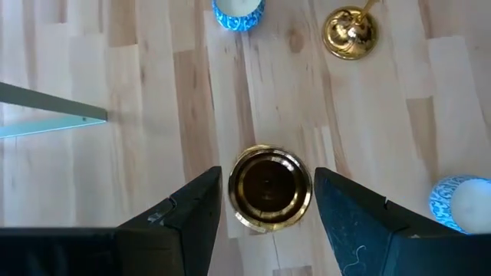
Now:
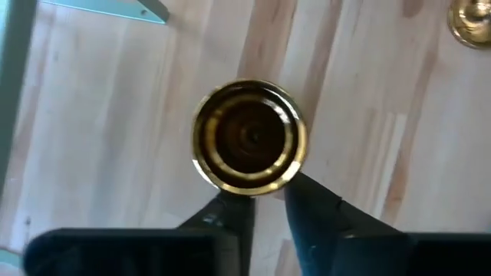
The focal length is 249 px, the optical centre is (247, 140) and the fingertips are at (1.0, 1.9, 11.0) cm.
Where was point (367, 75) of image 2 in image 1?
[285, 104]
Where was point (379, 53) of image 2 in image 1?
[286, 85]
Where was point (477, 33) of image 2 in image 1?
[350, 51]
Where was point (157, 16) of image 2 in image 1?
[96, 118]
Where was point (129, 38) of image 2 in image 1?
[78, 144]
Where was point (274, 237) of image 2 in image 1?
[264, 270]
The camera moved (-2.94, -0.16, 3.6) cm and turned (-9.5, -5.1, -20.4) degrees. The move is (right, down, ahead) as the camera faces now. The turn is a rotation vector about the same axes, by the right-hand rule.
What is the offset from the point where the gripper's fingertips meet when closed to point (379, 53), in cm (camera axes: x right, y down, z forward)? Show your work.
Same point in image 1: (286, 85)
Lens distortion: small
With the camera's turn undone = (286, 85) rotated by (9.5, 5.1, 20.4) degrees = (337, 62)
Parallax in x = 337 - 379 = -42 px
Pixels from centre = 337 - 247 = 90 px
Depth = (focal length × move right - pixels from centre × move ahead) / parallax = (249 × (-2.94) - 90 × 3.6) / (-42) = (-732.06 - 324) / (-42) = -1056.06 / (-42) = 25.1 cm
Right of the camera ≈ 13.4 cm
Down from the camera ≈ -8.9 cm
From the fingertips = (right, down, depth) - fingertips = (13.4, -8.9, 25.1) - (1.0, 1.9, 11.0) = (12.4, -10.8, 14.1) cm
Between the fingers? no
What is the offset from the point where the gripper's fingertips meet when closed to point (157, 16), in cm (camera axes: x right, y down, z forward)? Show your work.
Same point in image 1: (96, 118)
Lens distortion: small, but the shift is too small to rely on once the turn is undone
Depth by eye ≈ 25.0 cm
Right of the camera ≈ -9.1 cm
Down from the camera ≈ -12.6 cm
From the fingertips = (right, down, depth) - fingertips = (-9.1, -12.6, 25.0) - (1.0, 1.9, 11.0) = (-10.1, -14.5, 14.0) cm
Between the fingers? no
